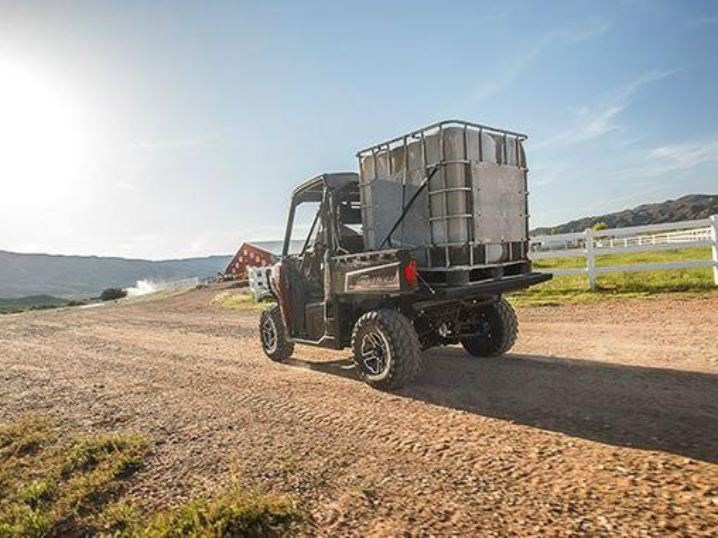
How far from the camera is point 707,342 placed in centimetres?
668

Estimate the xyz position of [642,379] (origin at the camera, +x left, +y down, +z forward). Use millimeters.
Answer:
(-3296, 1284, 5272)

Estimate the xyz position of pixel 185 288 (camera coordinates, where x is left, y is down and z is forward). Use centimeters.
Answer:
(1827, 208, 4663)

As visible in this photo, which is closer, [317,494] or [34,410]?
[317,494]

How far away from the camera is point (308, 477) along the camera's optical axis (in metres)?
3.41

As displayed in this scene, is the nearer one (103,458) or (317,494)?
(317,494)

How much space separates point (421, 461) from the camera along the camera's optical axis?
11.8 feet

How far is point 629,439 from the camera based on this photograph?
3.72 m

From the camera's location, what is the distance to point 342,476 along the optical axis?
3412 millimetres

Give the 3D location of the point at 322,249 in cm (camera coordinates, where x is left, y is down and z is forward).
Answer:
(58, -32, 710)

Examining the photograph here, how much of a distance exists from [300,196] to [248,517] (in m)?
5.66

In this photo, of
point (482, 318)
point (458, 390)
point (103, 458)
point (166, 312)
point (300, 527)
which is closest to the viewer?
point (300, 527)

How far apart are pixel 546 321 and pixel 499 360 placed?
11.2ft

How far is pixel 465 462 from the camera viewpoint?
354 cm

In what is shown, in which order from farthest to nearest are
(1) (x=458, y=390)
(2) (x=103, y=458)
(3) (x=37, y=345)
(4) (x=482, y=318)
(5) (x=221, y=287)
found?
(5) (x=221, y=287) → (3) (x=37, y=345) → (4) (x=482, y=318) → (1) (x=458, y=390) → (2) (x=103, y=458)

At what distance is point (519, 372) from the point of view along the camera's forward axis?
6043mm

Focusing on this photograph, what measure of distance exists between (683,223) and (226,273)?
1935 inches

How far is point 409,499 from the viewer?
3038 mm

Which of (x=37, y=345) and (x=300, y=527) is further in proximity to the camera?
(x=37, y=345)

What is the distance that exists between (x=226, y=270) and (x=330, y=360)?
49746 mm

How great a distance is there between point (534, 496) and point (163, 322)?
14769mm

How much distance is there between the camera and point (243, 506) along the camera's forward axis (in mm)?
2909

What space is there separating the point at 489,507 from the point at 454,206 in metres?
3.70
